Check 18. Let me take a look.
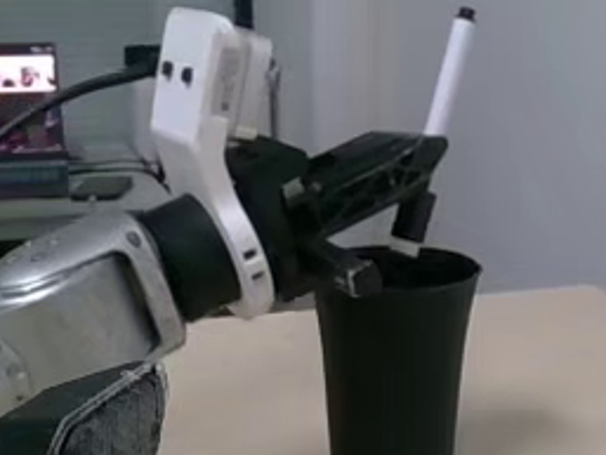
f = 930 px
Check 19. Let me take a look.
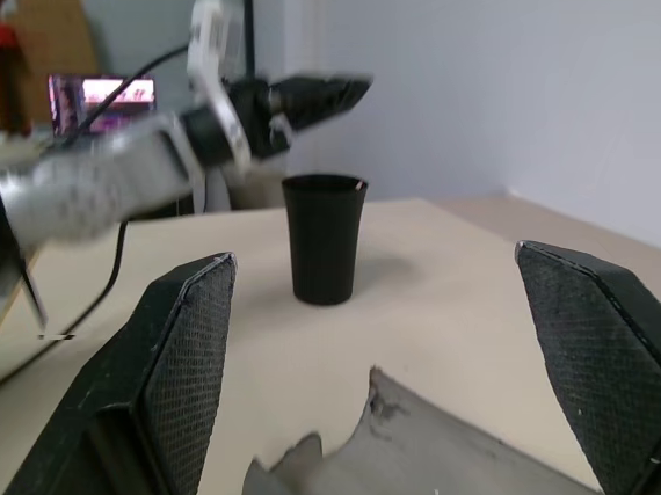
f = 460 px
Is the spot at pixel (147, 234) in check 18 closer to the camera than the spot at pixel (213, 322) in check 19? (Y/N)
N
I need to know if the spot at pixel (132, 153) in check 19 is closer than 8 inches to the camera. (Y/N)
N
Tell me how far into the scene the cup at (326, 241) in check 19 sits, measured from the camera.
around 15.9 inches
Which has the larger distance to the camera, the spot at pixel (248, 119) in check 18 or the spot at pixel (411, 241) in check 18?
the spot at pixel (411, 241) in check 18
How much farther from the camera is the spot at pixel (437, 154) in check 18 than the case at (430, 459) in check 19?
6.3 inches
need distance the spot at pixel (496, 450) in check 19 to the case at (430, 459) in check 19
around 1.5 inches
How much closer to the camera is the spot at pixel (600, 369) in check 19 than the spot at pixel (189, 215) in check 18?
11.2 inches
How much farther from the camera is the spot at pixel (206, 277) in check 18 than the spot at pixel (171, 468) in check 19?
11.4 inches
